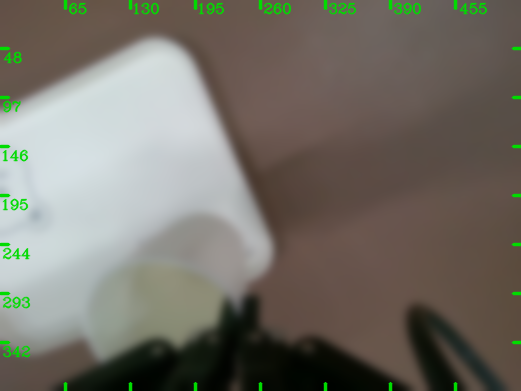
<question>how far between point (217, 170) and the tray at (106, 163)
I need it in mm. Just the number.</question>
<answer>98</answer>
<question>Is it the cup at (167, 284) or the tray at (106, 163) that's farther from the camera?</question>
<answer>tray</answer>
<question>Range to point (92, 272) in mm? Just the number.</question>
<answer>303</answer>
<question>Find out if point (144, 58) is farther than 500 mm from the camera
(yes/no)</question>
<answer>No.</answer>
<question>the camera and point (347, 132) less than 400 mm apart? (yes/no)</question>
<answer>Yes.</answer>
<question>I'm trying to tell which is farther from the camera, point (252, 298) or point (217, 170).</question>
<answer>point (217, 170)</answer>
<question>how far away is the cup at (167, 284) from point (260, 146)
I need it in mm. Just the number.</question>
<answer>132</answer>
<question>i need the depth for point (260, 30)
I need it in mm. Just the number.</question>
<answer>242</answer>
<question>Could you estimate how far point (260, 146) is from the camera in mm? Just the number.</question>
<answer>265</answer>
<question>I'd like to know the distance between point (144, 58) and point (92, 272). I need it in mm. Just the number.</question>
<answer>204</answer>
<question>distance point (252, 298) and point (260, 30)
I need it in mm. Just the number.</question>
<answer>198</answer>
